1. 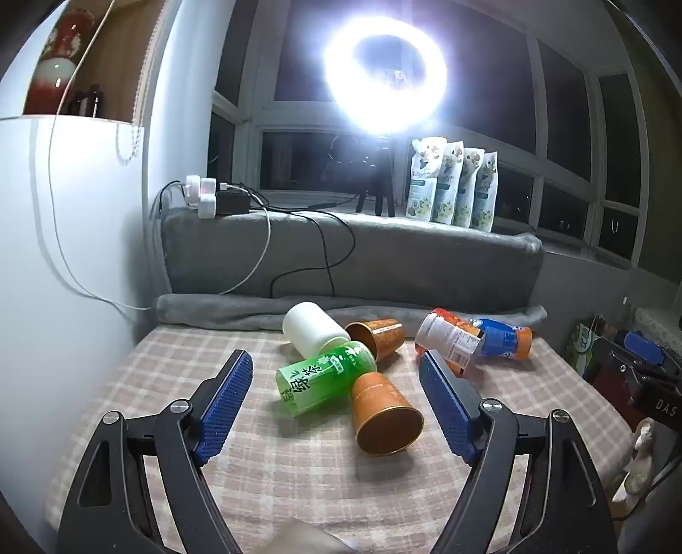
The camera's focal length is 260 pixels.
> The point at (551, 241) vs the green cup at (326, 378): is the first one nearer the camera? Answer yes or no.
no
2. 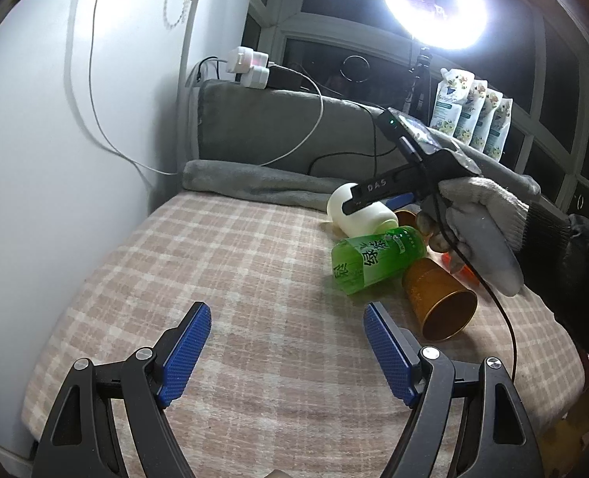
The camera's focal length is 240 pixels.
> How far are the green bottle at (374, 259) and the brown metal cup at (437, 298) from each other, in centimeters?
7.6 centimetres
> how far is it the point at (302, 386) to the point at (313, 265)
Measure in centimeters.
15.5 centimetres
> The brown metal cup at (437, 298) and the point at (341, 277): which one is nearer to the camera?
the brown metal cup at (437, 298)
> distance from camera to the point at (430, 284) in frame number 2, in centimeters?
21.5 centimetres
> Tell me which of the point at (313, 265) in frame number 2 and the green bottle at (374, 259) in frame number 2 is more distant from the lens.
the point at (313, 265) in frame number 2
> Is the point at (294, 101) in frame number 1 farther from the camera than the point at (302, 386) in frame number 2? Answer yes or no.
yes
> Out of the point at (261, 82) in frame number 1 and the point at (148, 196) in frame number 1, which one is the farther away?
the point at (261, 82) in frame number 1
